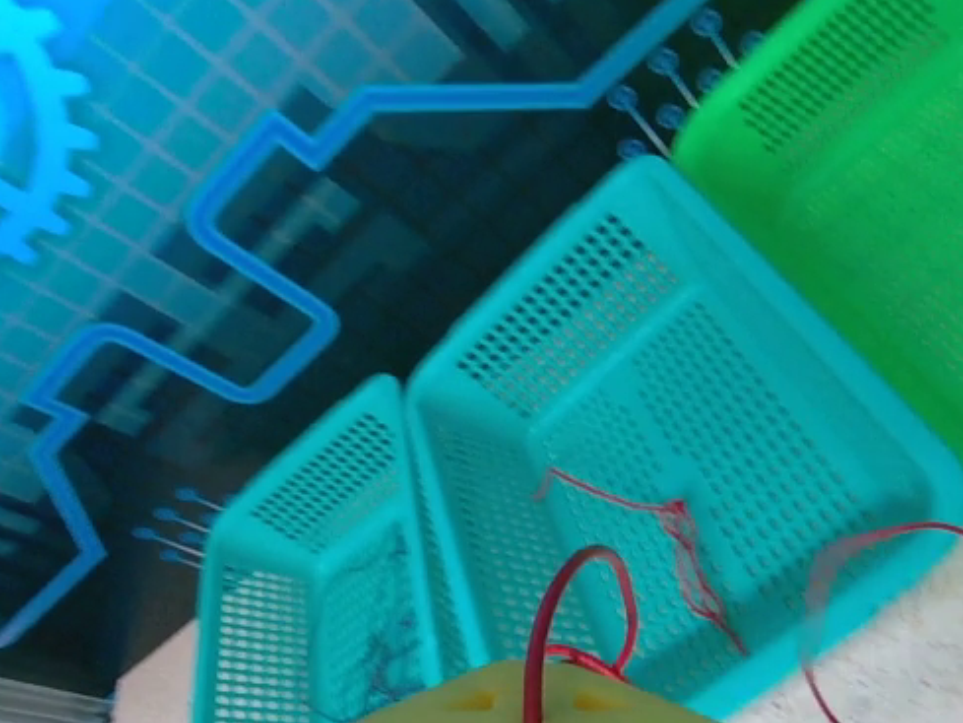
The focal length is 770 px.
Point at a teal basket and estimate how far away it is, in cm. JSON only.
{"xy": [642, 359], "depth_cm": 59.1}
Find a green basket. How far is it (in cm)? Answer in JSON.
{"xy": [930, 146], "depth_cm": 50.9}
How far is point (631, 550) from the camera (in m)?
0.522
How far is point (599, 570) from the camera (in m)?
0.529
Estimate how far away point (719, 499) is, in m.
0.493
